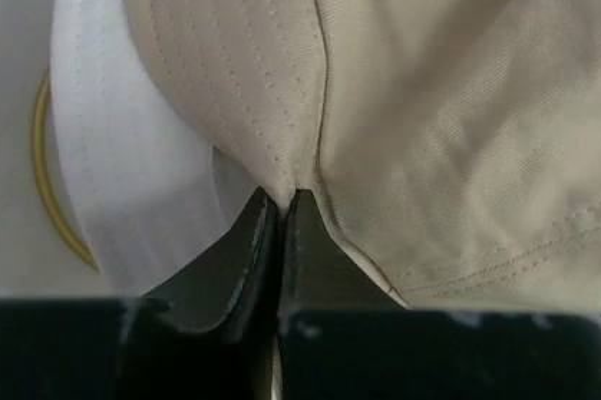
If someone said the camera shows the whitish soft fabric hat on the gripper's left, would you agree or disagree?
disagree
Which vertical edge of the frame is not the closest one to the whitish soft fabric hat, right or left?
left
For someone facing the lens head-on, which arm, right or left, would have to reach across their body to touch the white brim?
left
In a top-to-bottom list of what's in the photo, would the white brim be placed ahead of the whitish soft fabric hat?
no
